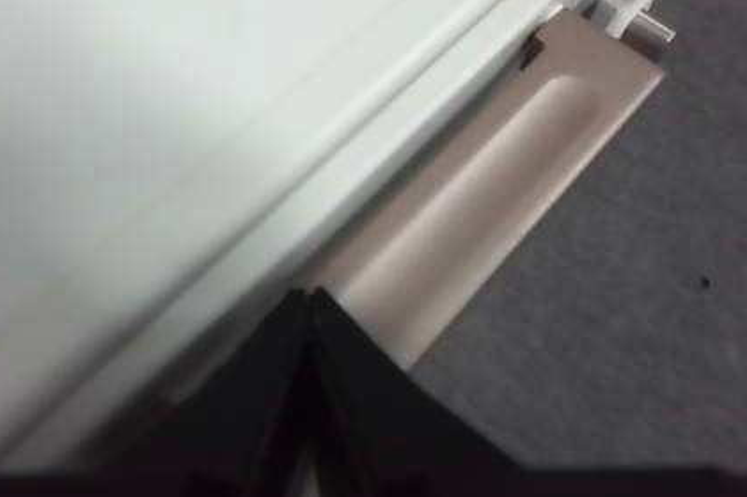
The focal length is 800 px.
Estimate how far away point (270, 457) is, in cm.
8.8
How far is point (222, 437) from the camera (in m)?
0.09
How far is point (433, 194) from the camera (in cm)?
14.6
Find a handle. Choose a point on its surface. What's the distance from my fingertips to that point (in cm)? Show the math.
Where the fingertips would meet: at (312, 347), depth ≈ 12.3 cm
Handle: at (490, 187), depth ≈ 14.8 cm
Ahead = object depth - fingertip depth = 14.8 - 12.3 = 2.5 cm
Right of the fingertips ≈ 3.3 cm
Down from the fingertips ≈ -2.3 cm
Distance = √(ahead² + right² + down²) = √(2.5² + 3.3² + (-2.3)²) = 4.7 cm
